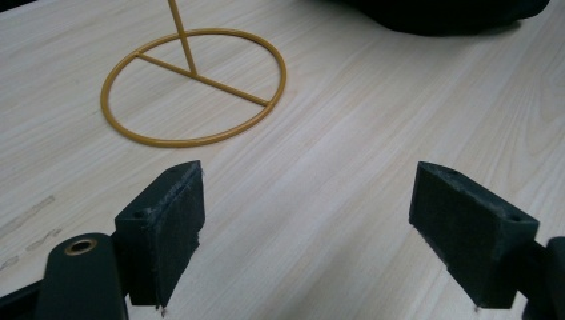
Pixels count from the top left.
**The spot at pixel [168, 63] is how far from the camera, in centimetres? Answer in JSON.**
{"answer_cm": 27.5}

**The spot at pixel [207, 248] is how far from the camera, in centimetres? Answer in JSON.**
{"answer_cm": 16.6}

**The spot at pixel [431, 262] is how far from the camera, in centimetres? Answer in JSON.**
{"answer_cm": 16.0}

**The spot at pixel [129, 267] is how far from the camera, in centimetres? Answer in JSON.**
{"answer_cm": 6.7}

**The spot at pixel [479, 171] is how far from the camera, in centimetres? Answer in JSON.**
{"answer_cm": 19.7}

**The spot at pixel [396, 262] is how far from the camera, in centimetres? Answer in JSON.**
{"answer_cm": 16.1}

